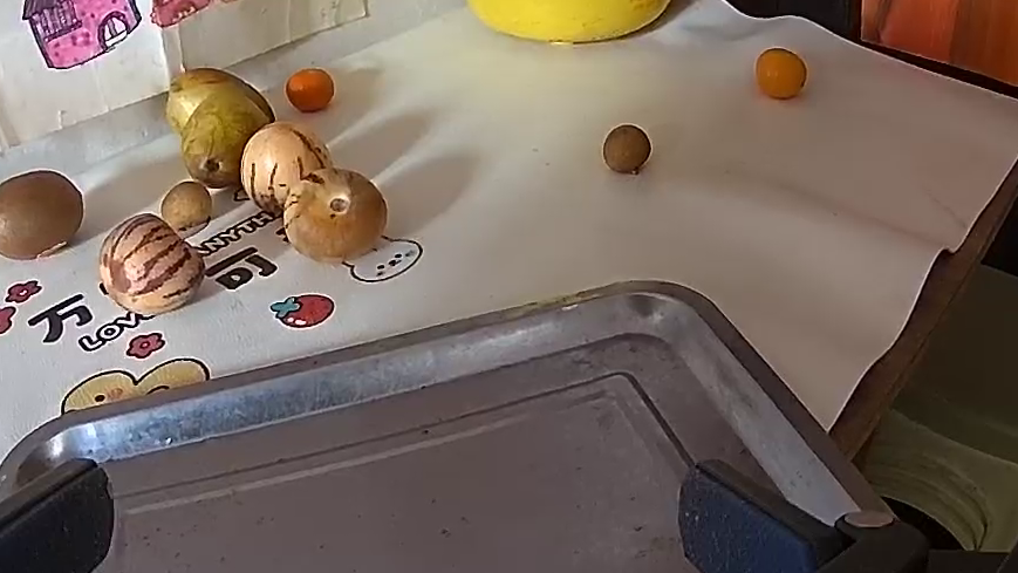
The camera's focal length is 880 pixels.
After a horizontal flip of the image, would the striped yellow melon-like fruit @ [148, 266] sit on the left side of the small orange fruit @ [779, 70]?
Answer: no
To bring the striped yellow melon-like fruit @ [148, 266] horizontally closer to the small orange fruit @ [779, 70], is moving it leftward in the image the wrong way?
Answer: yes
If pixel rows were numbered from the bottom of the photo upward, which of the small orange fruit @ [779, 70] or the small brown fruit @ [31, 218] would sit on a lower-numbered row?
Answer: the small brown fruit
